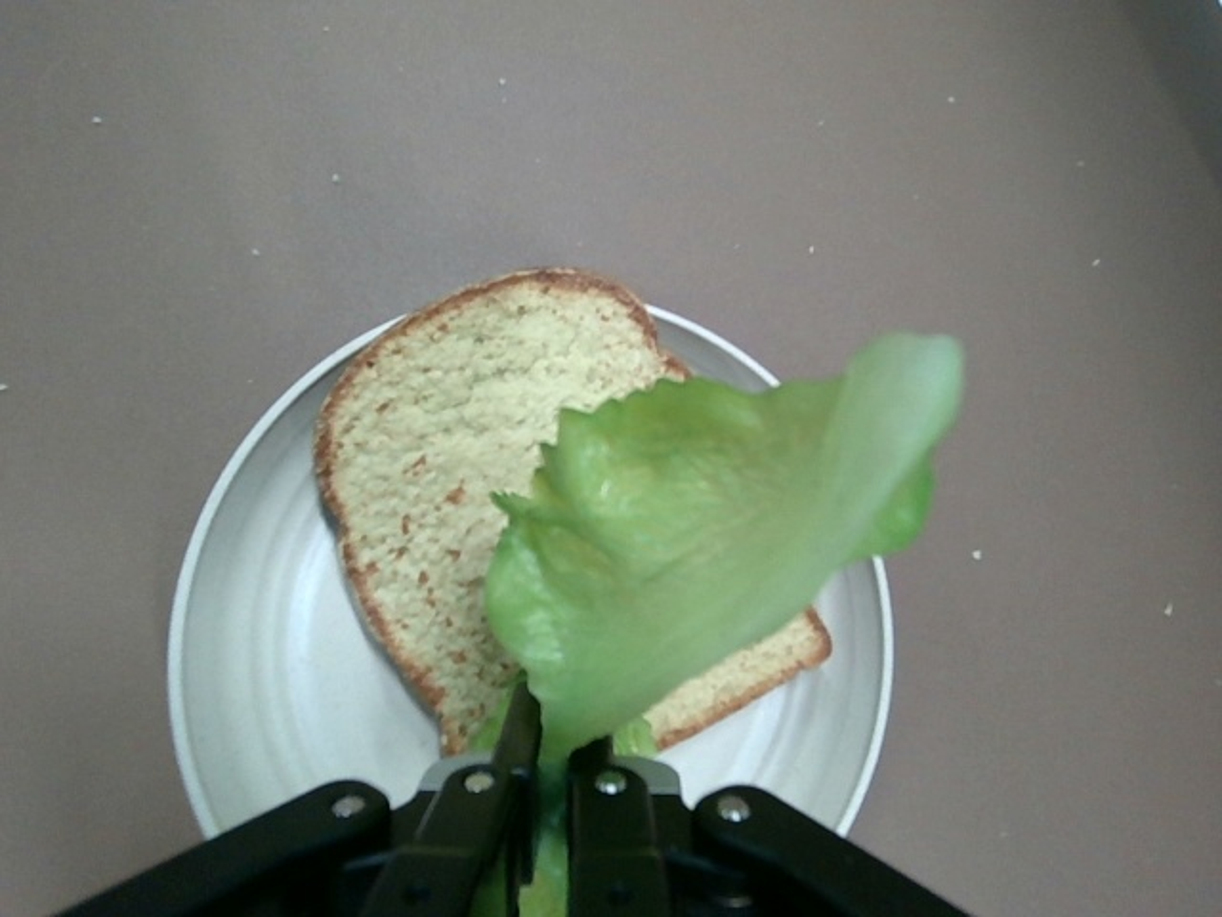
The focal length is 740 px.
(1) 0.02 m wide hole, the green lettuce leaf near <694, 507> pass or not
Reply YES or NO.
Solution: NO.
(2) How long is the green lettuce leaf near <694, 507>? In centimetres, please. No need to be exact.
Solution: I make the green lettuce leaf near <694, 507> about 9 cm.
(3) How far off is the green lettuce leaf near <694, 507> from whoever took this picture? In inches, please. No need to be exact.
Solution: 5 in, roughly.
